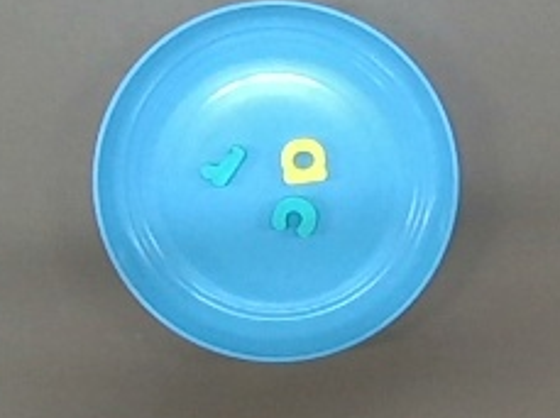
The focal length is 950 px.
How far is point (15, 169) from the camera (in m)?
0.536
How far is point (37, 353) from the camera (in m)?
0.555
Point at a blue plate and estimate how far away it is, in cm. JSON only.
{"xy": [272, 167], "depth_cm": 52.9}
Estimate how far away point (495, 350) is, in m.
0.554
